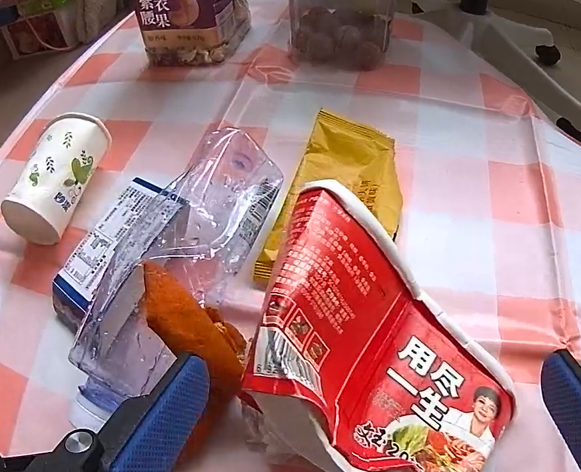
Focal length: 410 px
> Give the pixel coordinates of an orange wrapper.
<191, 320>
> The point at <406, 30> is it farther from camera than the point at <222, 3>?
Yep
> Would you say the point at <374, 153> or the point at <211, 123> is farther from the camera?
The point at <211, 123>
